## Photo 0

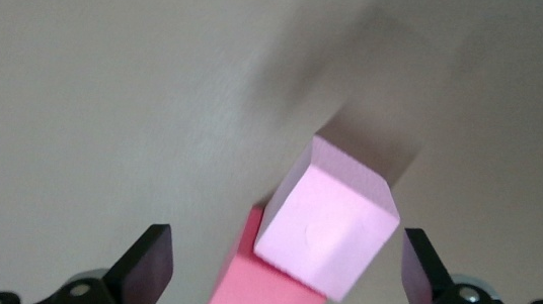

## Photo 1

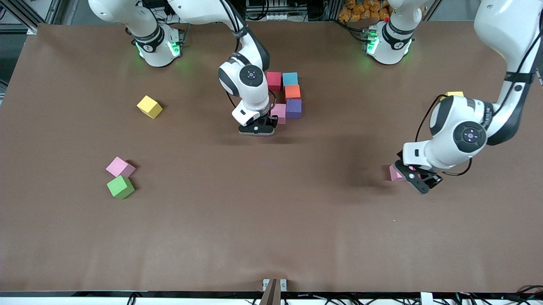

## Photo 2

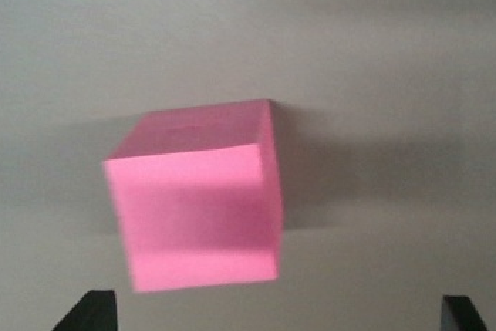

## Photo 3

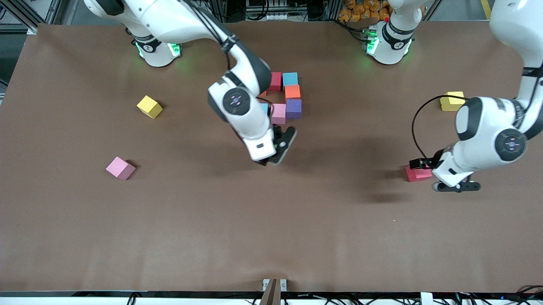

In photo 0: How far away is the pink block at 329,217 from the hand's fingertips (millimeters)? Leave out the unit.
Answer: 57
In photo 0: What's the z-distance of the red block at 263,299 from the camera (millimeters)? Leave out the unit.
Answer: 230
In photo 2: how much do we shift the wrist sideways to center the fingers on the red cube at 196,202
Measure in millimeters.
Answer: left 36
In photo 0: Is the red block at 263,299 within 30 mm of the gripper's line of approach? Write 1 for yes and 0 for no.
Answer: 0
